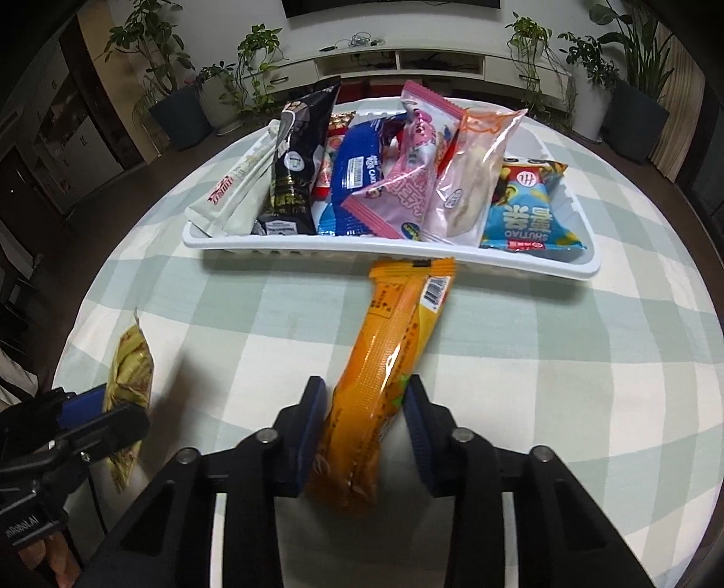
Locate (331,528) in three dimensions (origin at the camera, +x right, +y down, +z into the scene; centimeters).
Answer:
(-1.4, 9.8, 9.9)

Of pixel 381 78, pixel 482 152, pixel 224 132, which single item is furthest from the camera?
pixel 224 132

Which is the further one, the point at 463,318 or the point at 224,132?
the point at 224,132

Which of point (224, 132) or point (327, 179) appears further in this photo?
point (224, 132)

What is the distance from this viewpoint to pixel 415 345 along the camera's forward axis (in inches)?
4.23

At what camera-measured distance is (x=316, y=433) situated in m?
0.096

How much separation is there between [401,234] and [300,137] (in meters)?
0.104

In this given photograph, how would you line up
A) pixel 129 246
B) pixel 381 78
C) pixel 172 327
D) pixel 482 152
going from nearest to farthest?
1. pixel 482 152
2. pixel 172 327
3. pixel 129 246
4. pixel 381 78

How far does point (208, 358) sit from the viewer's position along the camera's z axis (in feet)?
0.502

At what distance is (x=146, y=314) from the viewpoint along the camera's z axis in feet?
0.575

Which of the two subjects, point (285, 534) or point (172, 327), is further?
point (172, 327)

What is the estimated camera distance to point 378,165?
0.162 m

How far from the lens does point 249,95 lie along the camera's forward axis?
131.7 centimetres

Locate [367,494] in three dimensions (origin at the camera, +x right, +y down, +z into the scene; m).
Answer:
(0.002, 0.072, 0.095)

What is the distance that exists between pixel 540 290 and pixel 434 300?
8.4cm

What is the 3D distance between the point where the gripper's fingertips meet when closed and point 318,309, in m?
0.057

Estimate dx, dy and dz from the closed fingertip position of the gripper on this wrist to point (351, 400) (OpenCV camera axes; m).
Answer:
(-0.005, -0.004, -0.028)

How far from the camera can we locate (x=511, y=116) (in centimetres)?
12.2

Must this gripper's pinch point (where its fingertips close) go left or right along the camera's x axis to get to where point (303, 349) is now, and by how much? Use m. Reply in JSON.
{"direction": "left", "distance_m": 0.034}

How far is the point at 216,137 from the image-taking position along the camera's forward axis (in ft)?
5.269

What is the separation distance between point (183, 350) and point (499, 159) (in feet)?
0.768

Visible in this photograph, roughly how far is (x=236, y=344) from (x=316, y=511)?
4.16 inches

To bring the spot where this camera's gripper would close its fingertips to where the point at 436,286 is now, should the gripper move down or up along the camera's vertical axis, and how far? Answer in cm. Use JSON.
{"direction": "up", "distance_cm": 4.9}

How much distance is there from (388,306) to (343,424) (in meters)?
0.050

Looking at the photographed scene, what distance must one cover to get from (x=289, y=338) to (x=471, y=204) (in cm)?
12.7

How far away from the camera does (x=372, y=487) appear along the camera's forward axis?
96 mm

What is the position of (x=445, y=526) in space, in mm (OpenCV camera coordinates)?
(37, 95, 93)
